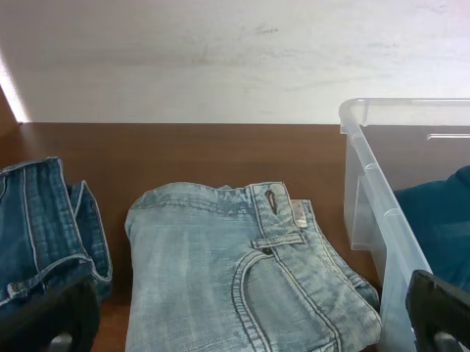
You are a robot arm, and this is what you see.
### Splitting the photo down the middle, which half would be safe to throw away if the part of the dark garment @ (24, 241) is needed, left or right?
Right.

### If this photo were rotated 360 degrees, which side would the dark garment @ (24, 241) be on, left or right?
Left.

